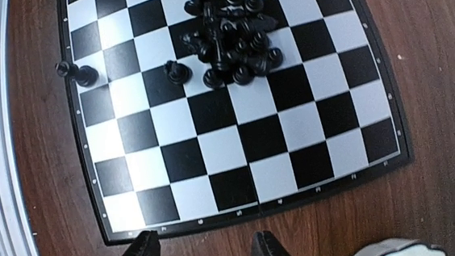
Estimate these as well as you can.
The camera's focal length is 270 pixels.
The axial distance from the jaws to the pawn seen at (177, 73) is 13.9 cm.
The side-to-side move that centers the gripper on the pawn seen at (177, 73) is 2.0 cm left.
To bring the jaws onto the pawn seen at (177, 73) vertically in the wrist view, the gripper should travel 2.0 cm up.
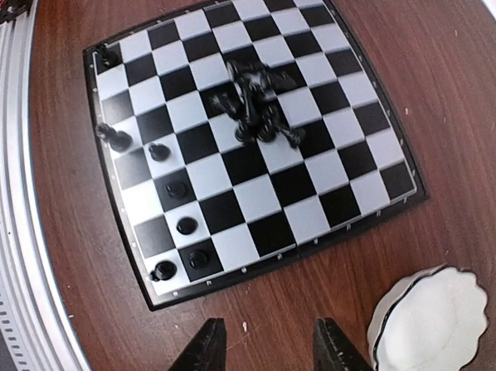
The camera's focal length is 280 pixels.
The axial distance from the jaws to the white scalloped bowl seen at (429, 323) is 9.6 cm.
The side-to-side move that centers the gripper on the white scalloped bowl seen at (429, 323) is 17.2 cm right.
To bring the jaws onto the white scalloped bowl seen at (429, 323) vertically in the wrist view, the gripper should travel 14.5 cm down.
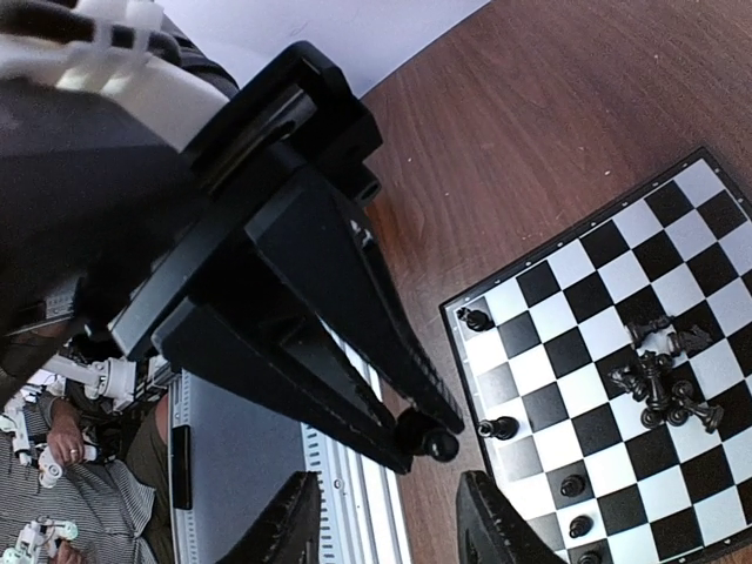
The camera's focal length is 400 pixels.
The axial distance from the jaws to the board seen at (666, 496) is 5.5 cm.
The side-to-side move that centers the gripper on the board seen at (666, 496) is 18.8 cm right.
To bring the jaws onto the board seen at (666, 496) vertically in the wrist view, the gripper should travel 12.2 cm down.
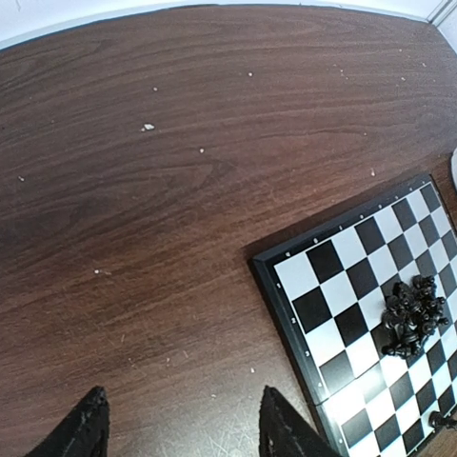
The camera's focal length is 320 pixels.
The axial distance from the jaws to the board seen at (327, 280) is 15.9 cm.
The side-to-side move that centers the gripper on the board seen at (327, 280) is 12.4 cm right.
